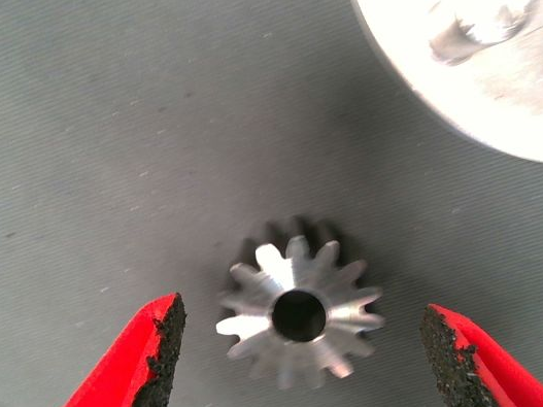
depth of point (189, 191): 120 millimeters
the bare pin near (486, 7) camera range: 81 millimeters
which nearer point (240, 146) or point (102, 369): point (102, 369)
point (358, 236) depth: 121 millimeters
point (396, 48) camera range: 108 millimeters
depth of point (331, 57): 112 millimeters
